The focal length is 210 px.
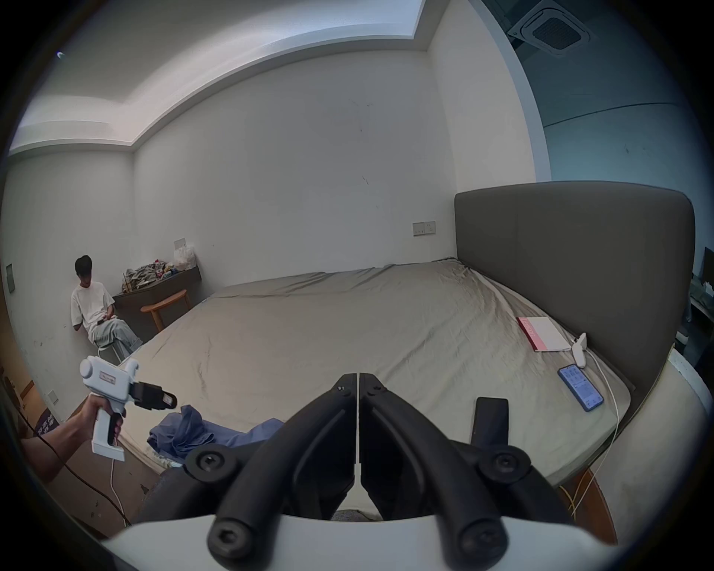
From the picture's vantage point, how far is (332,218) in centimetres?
148.9

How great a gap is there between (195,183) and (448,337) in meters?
2.194

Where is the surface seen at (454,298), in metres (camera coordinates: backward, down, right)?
(-0.899, 0.056, 0.441)

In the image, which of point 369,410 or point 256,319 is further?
point 256,319

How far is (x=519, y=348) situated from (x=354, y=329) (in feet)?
1.883

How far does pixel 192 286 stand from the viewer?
1.704m

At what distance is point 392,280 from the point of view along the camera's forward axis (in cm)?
124.3

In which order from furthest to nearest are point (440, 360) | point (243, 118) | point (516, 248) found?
point (243, 118) → point (516, 248) → point (440, 360)

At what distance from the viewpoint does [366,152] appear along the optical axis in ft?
4.345

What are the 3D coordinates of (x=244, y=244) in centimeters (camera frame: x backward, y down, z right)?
(-156.6, -34.3, -92.9)

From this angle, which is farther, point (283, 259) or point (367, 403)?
point (283, 259)

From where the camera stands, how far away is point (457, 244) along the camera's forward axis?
1446 mm

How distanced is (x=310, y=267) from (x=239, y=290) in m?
0.592

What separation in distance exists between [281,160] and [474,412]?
177.1cm

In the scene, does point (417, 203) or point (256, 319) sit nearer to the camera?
point (256, 319)

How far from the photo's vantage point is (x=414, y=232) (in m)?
1.503

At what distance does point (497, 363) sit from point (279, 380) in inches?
24.36

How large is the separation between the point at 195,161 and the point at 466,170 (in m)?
2.222

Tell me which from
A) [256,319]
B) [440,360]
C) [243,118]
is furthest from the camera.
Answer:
[243,118]

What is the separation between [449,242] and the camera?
4.976 ft

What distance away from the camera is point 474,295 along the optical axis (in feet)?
2.922

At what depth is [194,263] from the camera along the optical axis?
5.199 feet

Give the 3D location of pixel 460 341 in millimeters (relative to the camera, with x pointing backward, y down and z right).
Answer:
(-609, 175, 328)
